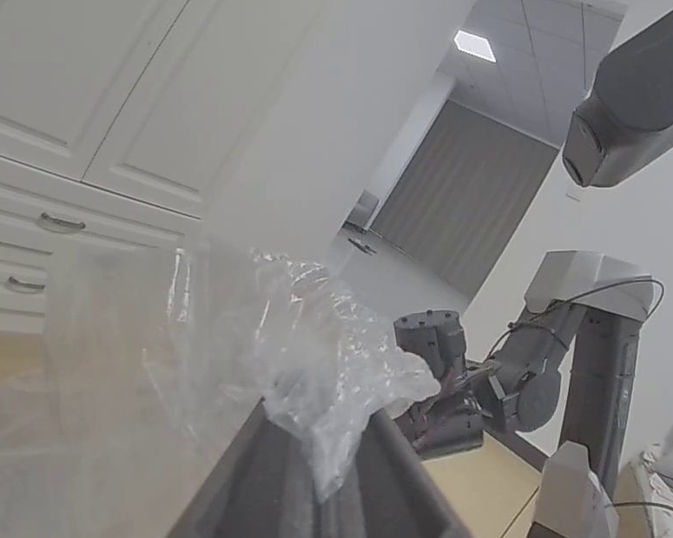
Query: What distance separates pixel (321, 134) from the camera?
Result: 2.21 meters.
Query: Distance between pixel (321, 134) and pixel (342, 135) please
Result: 0.18 meters.
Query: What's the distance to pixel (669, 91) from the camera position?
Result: 0.13 meters.
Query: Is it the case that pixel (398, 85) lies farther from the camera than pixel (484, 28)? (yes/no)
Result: No.
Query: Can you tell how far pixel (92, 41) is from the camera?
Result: 0.71 meters.
